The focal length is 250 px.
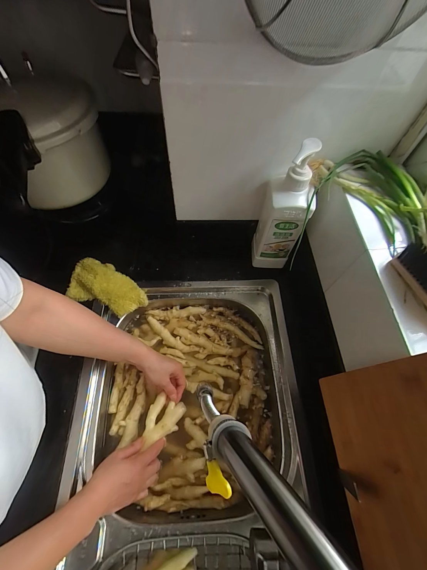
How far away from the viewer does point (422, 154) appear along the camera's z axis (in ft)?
1.301

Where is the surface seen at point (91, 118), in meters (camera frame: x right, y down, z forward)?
(-0.220, -0.299, 0.444)

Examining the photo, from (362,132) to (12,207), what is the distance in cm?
74.2

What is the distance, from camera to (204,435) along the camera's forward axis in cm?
48.5

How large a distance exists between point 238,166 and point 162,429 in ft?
1.682

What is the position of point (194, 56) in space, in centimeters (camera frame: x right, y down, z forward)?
(-2.4, -29.0, 31.3)

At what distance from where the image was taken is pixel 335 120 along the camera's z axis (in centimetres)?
39.5

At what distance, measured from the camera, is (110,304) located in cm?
52.9

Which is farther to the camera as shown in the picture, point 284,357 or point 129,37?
point 284,357

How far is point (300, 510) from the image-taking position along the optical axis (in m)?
0.126

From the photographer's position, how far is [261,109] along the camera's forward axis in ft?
1.213

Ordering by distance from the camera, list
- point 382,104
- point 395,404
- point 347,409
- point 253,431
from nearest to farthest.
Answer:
1. point 395,404
2. point 347,409
3. point 382,104
4. point 253,431

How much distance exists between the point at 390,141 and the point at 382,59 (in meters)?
0.144

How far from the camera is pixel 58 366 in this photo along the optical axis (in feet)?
1.495

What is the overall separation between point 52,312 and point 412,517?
1.632 ft

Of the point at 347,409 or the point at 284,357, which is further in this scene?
the point at 284,357

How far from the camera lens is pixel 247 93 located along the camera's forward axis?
35.1 centimetres

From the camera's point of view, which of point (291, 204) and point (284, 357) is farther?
point (284, 357)

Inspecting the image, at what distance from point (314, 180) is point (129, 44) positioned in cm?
34.7

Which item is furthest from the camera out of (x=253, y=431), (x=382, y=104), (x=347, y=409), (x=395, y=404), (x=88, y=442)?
(x=253, y=431)

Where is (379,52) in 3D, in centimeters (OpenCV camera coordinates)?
(20.6, -28.8, 30.5)

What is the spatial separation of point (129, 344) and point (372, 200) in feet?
1.552

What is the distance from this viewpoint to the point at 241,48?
0.308 meters
